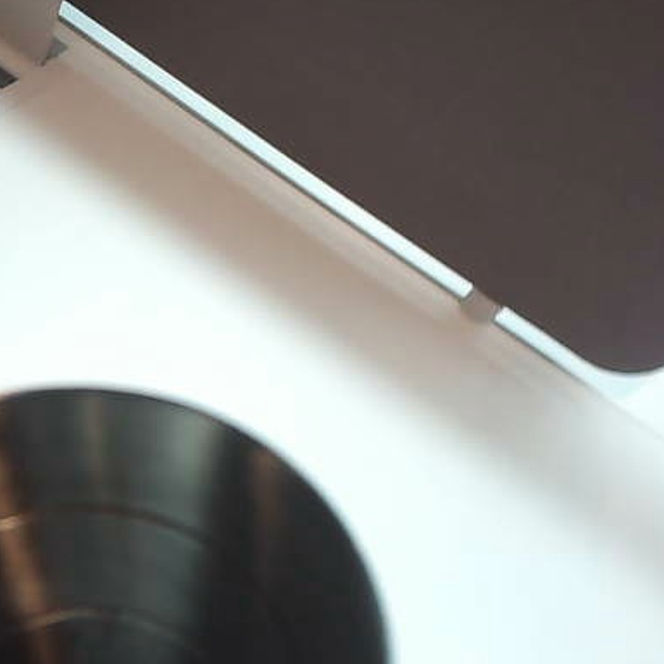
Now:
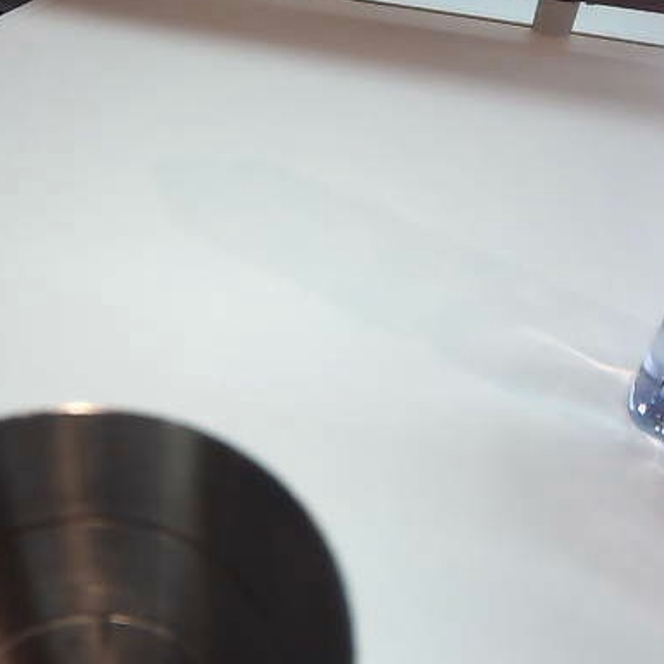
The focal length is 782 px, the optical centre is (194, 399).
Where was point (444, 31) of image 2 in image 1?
[383, 285]
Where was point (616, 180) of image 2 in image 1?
[465, 570]
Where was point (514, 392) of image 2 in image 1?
out of view
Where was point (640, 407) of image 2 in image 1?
out of view
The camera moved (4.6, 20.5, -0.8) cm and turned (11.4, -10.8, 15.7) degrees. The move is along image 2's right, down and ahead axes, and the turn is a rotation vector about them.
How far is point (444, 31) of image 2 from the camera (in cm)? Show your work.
Match in image 1: (383, 285)
Lens distortion: small
Corrected for the turn = (383, 285) rotated by (-11.4, 10.8, -15.7) degrees = (523, 368)
Disparity in y = 368 - 31 = 337 px
Pixels from centre = 368 - 399 = -31 px
Depth = (focal length × move down - pixels from centre × move ahead) / disparity = (782 × 20.5 - (-31) × (-0.8)) / 337 = (16031 - 24.8) / 337 = 16006.2 / 337 = 47.5 cm
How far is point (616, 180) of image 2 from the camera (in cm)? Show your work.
Match in image 1: (465, 570)
Lens distortion: small
Corrected for the turn = (465, 570) rotated by (-11.4, 10.8, -15.7) degrees = (733, 650)
Disparity in y = 650 - 180 = 470 px
Pixels from centre = 650 - 399 = 251 px
Depth = (focal length × move down - pixels from centre × move ahead) / disparity = (782 × 20.5 - 251 × (-0.8)) / 470 = (16031 - (-200.8)) / 470 = 16231.8 / 470 = 34.5 cm
